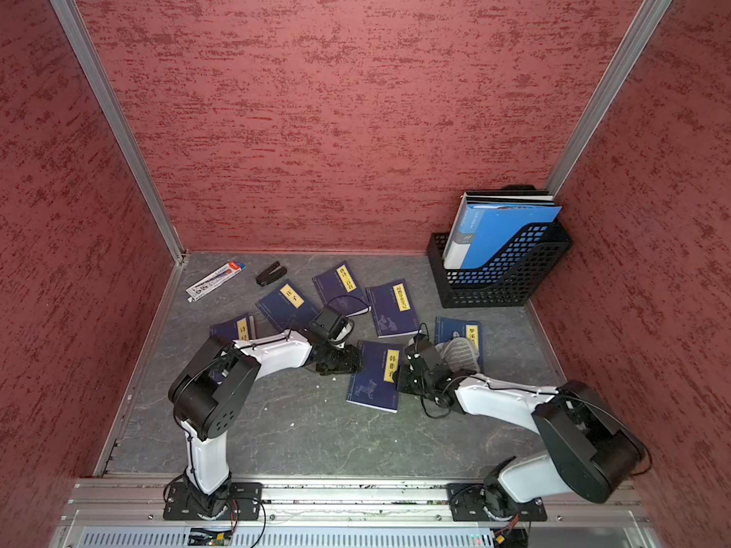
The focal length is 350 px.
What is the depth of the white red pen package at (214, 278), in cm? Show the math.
Opposite edges: (187, 296), (241, 261)
Physical span ≈ 20.7 cm
Span in pixels = √((241 − 187)² + (296 − 261)²) = 64 px
Depth = focal length × physical span / span in pixels = 350 × 20.7 / 64 = 113.2 cm
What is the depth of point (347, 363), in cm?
83.4
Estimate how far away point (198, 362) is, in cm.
52.7
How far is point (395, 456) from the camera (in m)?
0.819
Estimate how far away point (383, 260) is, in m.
1.224
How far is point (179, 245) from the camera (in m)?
1.230
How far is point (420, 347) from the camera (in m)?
0.734
